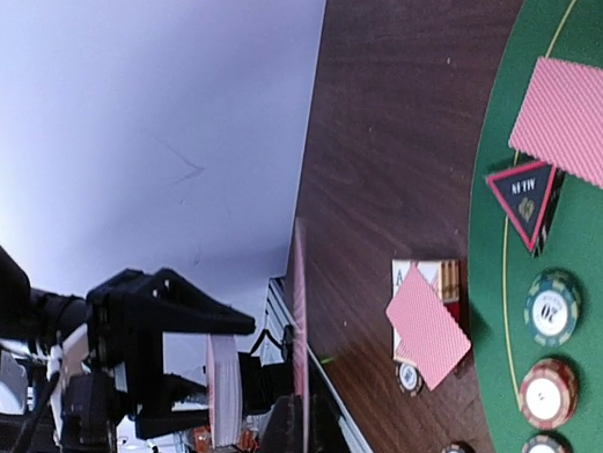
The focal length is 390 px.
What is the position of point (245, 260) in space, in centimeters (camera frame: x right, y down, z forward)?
(-9.9, 6.0, 69.6)

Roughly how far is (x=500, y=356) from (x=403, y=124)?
0.222m

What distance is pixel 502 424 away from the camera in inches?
9.28

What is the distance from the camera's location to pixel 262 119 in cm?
58.5

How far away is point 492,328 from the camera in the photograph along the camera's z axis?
0.255 m

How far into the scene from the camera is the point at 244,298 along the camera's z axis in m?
0.736

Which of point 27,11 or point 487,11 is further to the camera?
point 27,11

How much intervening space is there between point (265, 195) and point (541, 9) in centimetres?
50.8

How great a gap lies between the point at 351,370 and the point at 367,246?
15.7cm

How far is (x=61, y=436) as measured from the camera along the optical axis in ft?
0.460

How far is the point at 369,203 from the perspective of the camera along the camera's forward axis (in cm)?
41.3

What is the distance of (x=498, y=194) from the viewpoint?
0.238m

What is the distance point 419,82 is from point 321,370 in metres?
0.400

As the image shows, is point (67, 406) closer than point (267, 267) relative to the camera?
Yes

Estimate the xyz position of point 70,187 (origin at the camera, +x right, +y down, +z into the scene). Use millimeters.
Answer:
(-365, -58, 544)

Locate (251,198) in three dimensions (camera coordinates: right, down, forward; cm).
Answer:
(-8.2, -4.6, 64.3)

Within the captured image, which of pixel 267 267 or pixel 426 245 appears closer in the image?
pixel 426 245

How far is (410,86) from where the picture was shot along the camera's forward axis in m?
0.339

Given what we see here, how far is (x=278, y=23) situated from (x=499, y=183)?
1.389 ft

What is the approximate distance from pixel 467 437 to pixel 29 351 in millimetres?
341

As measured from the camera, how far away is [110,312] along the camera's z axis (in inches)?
8.25

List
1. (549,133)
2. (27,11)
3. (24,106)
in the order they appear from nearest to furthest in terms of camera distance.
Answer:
1. (549,133)
2. (27,11)
3. (24,106)

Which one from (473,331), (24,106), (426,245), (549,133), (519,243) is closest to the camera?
(549,133)
